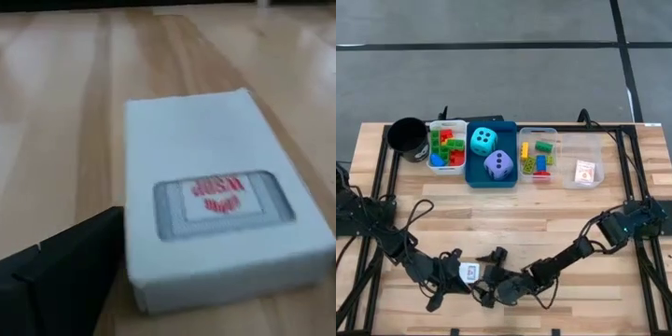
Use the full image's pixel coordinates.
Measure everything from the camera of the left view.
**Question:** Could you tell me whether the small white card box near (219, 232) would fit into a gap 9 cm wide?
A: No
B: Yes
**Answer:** B

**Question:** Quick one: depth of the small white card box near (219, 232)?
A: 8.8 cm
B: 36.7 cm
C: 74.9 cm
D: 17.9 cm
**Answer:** A

